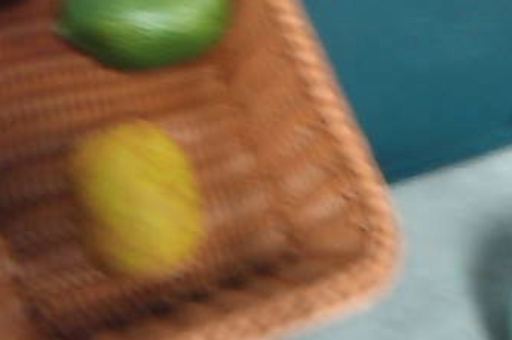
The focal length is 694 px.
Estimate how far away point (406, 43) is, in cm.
43.3
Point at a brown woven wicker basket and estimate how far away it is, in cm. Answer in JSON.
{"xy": [338, 167], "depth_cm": 32.7}
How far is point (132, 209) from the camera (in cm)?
29.3
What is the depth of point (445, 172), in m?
0.41
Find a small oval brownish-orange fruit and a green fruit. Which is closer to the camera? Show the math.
Small oval brownish-orange fruit: pixel (135, 200), depth ~ 29.4 cm
Green fruit: pixel (149, 6), depth ~ 32.7 cm
Comparison: 29.4 < 32.7
Closer to the camera: small oval brownish-orange fruit
